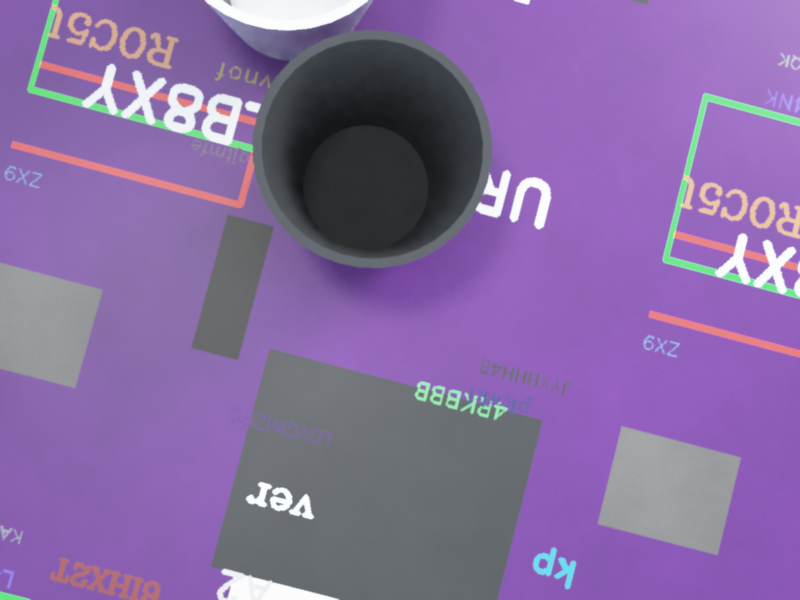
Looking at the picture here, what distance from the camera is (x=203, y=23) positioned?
20.05 inches

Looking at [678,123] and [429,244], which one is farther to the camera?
[678,123]

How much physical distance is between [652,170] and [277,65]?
0.493 feet

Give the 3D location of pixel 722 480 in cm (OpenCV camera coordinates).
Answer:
(12.3, 6.9, 50.8)

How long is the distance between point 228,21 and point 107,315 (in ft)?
0.409

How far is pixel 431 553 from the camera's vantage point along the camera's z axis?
501 millimetres

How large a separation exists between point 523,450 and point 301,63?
0.175m

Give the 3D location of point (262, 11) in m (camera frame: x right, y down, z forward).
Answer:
(-0.052, -0.110, 0.507)

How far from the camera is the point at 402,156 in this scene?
1.659ft

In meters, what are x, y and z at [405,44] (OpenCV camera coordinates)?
(0.002, -0.082, 0.424)

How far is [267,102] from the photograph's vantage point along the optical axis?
1.380 ft

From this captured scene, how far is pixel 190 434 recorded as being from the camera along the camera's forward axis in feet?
1.637

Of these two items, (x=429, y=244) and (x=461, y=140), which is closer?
(x=429, y=244)

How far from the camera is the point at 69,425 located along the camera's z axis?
1.630ft

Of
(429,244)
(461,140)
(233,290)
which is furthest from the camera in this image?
(233,290)

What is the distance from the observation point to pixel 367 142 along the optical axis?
1.658 feet

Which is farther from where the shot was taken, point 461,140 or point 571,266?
point 571,266

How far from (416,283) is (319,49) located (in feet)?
0.381

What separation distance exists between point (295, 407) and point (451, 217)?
0.360 feet

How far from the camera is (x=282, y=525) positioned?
499 millimetres

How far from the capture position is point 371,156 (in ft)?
1.657

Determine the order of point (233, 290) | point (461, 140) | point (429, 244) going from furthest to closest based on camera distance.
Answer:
point (233, 290)
point (461, 140)
point (429, 244)

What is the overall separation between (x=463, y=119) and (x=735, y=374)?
157mm
